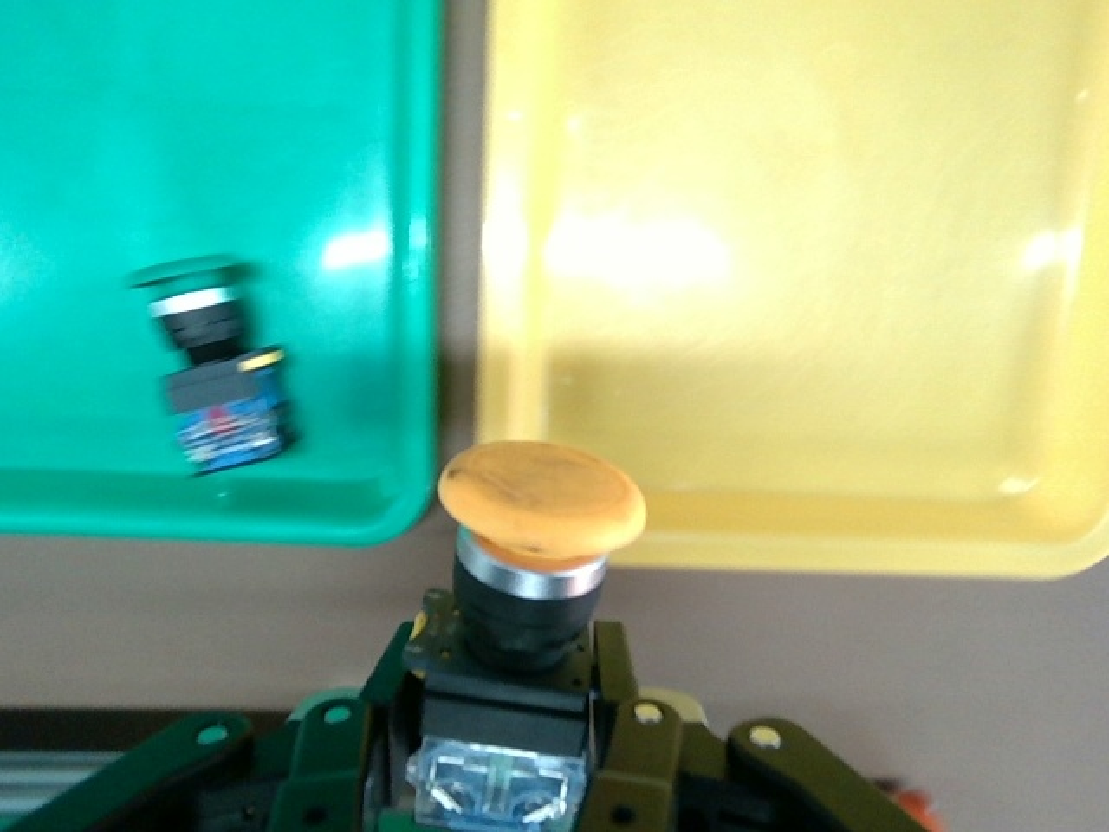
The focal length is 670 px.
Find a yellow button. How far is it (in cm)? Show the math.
Location: (548, 501)
Opposite edges: (442, 501), (643, 501)
Span in pixels = 643 − 442 = 201 px
Physical span ≈ 3.8 cm
Distance = focal length × physical span ÷ span in pixels = 670 × 3.8 ÷ 201 = 12.7 cm
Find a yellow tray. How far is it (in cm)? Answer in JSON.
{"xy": [794, 278], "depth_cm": 27.3}
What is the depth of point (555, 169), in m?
0.26
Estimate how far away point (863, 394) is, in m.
0.28
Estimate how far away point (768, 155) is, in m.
0.27
